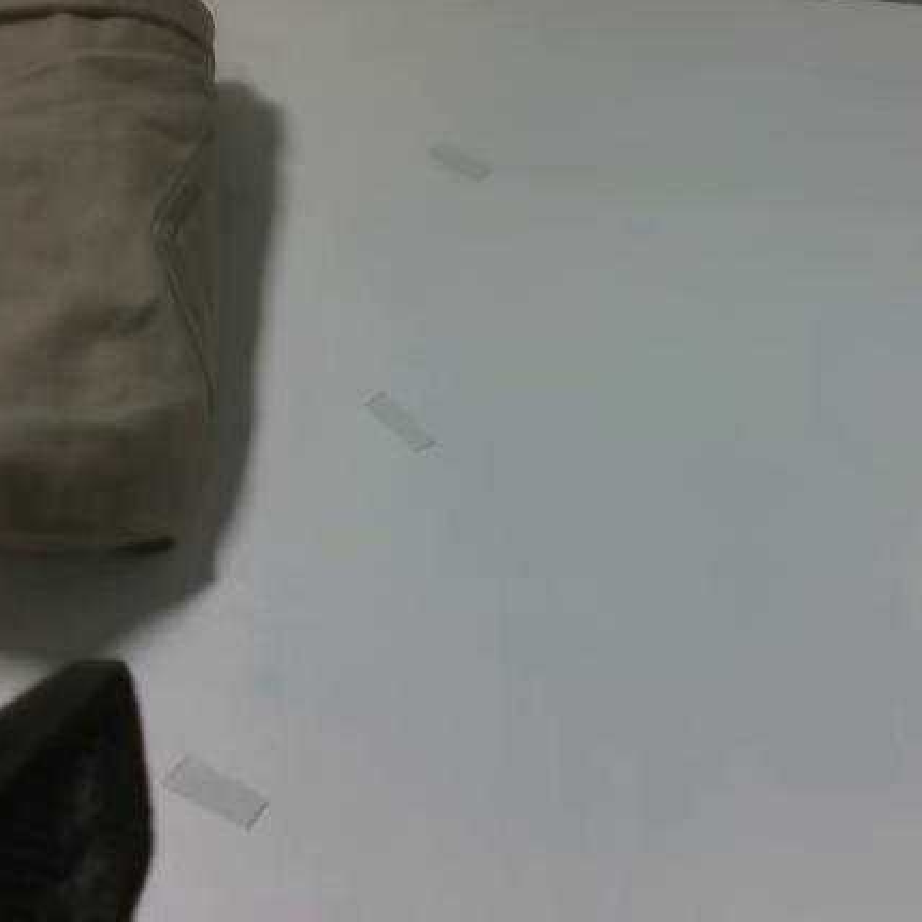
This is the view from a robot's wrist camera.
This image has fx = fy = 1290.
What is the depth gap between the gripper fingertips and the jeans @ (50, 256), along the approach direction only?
I'd say 30.2 cm.
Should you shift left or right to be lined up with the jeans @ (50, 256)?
From what I can see, left.
